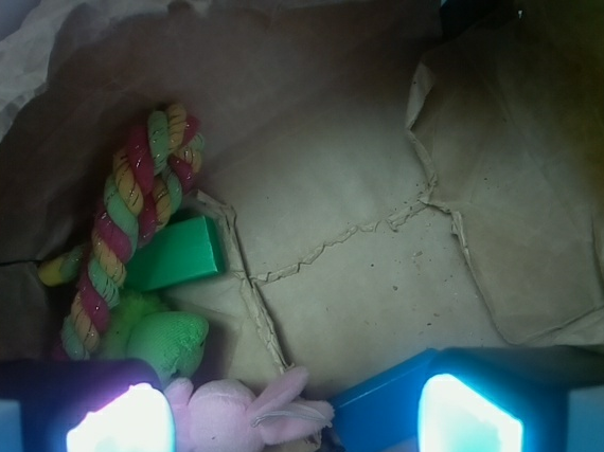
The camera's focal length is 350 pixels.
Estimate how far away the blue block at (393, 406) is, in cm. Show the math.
Real size ≈ 3.2 cm
Opposite edges: (378, 375), (409, 438)
Apparent size = √((409 - 378)² + (438 - 375)²) = 70 px
Distance = focal length × real size / apparent size = 350 × 3.2 / 70 = 16.0 cm
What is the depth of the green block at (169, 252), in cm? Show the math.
Real size ≈ 2.9 cm
Opposite edges: (163, 228), (177, 284)
Apparent size = √((177 - 163)² + (284 - 228)²) = 58 px
Distance = focal length × real size / apparent size = 350 × 2.9 / 58 = 17.5 cm
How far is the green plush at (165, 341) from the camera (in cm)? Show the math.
Real size ≈ 4.5 cm
Opposite edges: (110, 320), (201, 355)
Apparent size = √((201 - 110)² + (355 - 320)²) = 97 px
Distance = focal length × real size / apparent size = 350 × 4.5 / 97 = 16.2 cm
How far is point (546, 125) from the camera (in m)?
0.165
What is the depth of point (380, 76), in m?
0.186
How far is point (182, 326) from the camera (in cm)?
15.9
